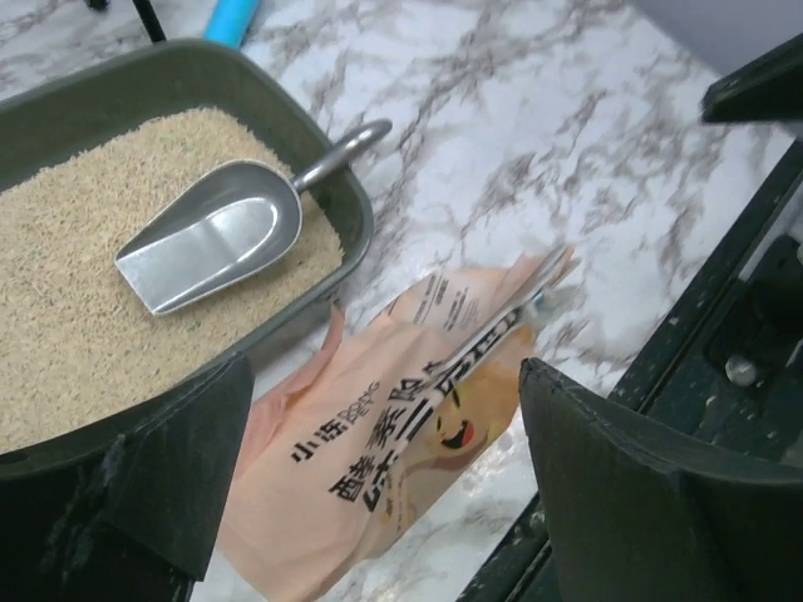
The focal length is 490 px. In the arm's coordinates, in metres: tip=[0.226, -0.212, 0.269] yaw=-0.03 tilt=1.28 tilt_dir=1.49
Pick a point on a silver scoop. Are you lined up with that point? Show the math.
Silver scoop: pixel (232, 225)
Where the gripper would land, going straight down: (354, 428)
Gap right in the image ≈ -0.096 m
Gap up in the image ≈ 0.170 m
Image right, in the arm's axes = (cos(yaw), sin(yaw)) = (cos(-0.03), sin(-0.03)) = (1.000, -0.030)
Image up, in the arm's axes = (-sin(yaw), cos(yaw)) = (0.030, 1.000)
Move = gap right * image right + gap up * image up = -0.096 * (1.000, -0.030) + 0.170 * (0.030, 1.000) = (-0.091, 0.173) m
Goal = tip + move = (0.226, -0.212) + (-0.091, 0.173) = (0.135, -0.039) m
Distance to move = sqrt((-0.091)^2 + 0.173^2) = 0.195 m
Lined up (within 0.02 m)? 0.195 >= 0.02, so no
